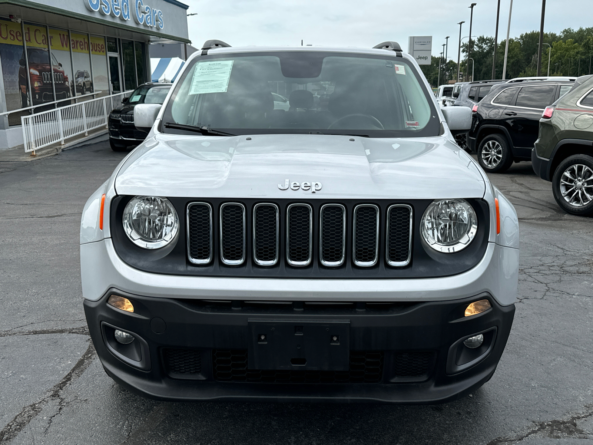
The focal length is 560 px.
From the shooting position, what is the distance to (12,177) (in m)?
11.1

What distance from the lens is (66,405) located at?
2.91m

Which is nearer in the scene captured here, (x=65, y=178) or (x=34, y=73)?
(x=65, y=178)

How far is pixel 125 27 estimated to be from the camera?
66.2 feet

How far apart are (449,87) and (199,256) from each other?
22.9m

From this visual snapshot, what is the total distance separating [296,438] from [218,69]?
2320mm

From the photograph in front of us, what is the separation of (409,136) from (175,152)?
1329 mm

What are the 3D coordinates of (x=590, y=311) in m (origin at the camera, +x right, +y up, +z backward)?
(2.22, -0.67, -4.27)

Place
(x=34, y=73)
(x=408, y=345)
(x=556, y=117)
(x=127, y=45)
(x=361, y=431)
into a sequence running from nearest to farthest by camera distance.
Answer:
(x=408, y=345) < (x=361, y=431) < (x=556, y=117) < (x=34, y=73) < (x=127, y=45)

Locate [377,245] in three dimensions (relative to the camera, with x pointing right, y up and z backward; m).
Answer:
(0.32, -0.09, -2.26)

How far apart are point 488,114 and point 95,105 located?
1242 centimetres

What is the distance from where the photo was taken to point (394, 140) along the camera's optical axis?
3.08m

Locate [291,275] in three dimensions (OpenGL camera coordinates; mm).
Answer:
(-20, -212, -2252)

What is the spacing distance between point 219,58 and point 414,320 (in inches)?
94.8

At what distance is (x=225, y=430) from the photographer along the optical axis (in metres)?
2.70

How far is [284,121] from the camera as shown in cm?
334

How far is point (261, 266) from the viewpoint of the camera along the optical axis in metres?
2.29

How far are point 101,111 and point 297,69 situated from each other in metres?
16.4

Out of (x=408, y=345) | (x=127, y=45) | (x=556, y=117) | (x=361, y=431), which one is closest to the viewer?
(x=408, y=345)

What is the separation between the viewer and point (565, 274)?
16.9 ft

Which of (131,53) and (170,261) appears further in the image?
(131,53)

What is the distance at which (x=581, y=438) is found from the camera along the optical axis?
2.66 m

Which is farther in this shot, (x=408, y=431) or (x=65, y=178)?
(x=65, y=178)
